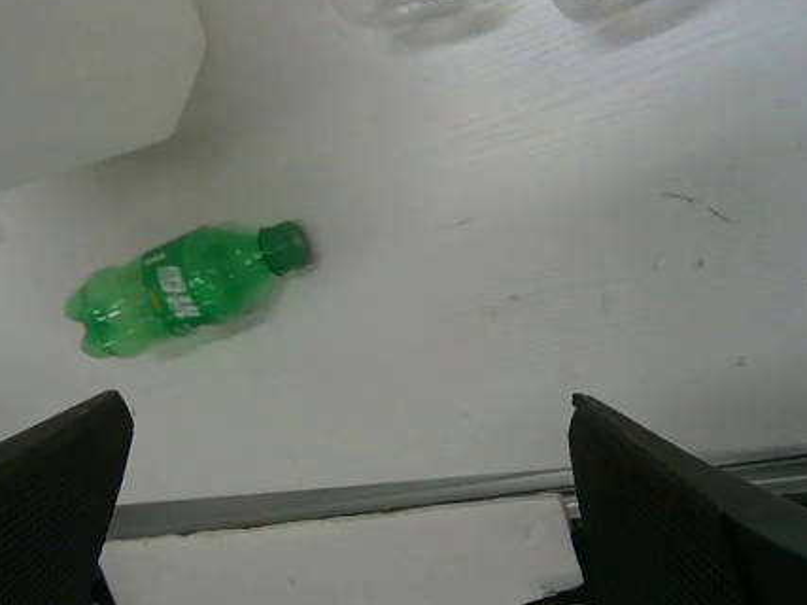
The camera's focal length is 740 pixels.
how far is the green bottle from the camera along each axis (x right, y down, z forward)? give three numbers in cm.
[-10.3, -2.5, 44.8]

